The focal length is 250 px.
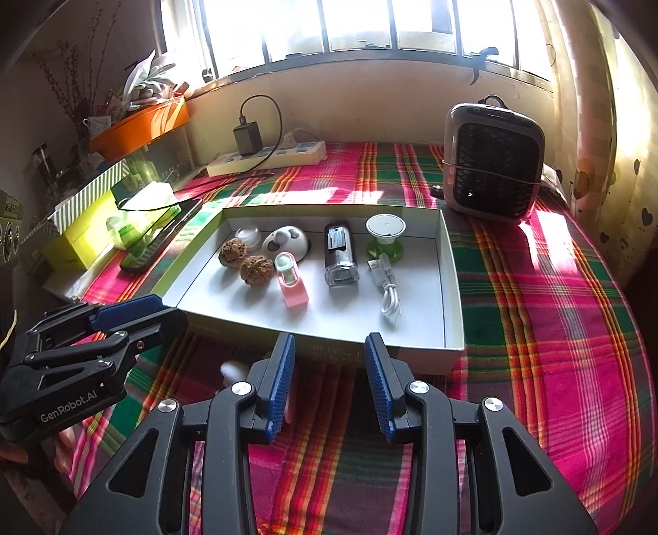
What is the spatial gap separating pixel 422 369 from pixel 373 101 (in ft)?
1.688

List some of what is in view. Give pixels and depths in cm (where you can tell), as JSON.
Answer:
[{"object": "lengthwise cable", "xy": [387, 290]}, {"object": "heater", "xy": [490, 161], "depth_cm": 20.2}]

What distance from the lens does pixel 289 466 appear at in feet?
0.386

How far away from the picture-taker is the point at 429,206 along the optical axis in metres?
0.287

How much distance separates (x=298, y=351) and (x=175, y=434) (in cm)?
10.6

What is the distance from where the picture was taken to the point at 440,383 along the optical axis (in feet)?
0.467

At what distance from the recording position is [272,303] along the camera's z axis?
0.207 metres

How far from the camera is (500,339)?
0.506 feet

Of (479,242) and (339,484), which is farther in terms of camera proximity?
(479,242)

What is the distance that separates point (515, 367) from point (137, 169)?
0.716 meters

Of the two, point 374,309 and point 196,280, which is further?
point 196,280

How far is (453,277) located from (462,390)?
0.253 feet

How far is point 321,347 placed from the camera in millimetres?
146

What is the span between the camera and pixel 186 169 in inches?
21.58

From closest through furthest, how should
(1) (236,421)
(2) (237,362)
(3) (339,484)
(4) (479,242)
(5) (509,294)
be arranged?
1. (1) (236,421)
2. (3) (339,484)
3. (2) (237,362)
4. (5) (509,294)
5. (4) (479,242)

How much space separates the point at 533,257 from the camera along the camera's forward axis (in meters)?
0.206

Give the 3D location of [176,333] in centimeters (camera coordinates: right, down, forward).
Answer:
(-9.3, 3.5, 13.4)

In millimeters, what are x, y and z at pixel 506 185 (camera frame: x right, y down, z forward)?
(191, -96, 207)
